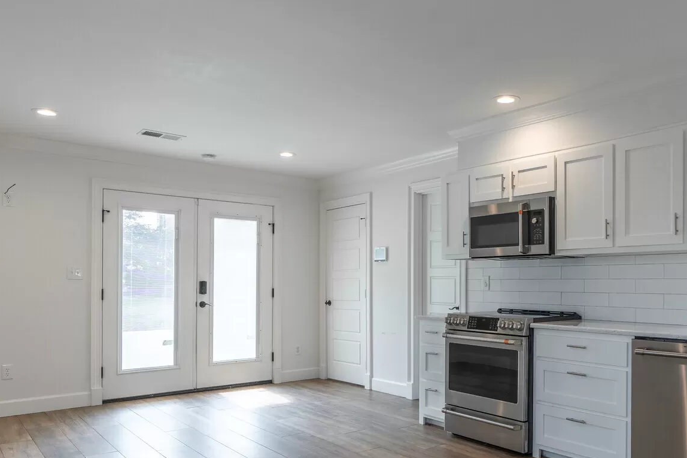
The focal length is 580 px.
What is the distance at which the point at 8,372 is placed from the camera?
543cm

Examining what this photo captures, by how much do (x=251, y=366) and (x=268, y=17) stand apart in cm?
458

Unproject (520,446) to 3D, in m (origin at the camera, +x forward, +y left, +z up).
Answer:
(3.69, -1.21, -1.48)

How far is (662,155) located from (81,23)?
10.6ft

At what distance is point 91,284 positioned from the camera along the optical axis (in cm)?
584

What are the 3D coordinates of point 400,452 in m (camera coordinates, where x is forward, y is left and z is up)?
(3.85, -0.40, -1.55)

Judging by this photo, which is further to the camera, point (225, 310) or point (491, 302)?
point (225, 310)

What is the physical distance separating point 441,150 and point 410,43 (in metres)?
2.41

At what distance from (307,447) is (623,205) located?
2.72 metres

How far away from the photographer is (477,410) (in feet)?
13.3

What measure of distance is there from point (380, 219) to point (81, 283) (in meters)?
2.95

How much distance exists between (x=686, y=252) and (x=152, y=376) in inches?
200

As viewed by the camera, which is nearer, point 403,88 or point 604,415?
point 604,415

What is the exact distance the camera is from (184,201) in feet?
21.0

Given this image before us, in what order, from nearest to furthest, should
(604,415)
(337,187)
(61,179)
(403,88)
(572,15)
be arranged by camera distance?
(572,15), (604,415), (403,88), (61,179), (337,187)

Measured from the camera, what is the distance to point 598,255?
379 centimetres

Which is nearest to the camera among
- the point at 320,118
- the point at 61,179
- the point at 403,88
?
the point at 403,88

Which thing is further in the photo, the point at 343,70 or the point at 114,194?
the point at 114,194

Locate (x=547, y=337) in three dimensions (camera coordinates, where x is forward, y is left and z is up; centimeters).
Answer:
(365, -137, -73)

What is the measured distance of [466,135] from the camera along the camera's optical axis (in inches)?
186

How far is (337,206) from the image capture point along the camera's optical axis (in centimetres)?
702

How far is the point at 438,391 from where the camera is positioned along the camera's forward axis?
461cm

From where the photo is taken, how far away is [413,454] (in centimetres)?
382
